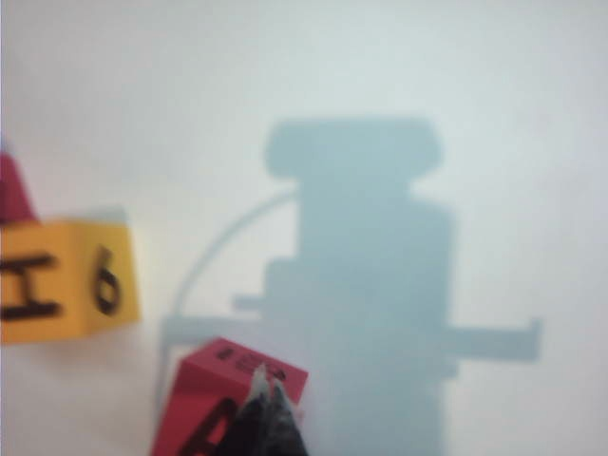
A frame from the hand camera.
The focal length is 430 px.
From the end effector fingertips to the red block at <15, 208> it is 20.4 centimeters.
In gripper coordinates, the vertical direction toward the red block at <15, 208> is down.
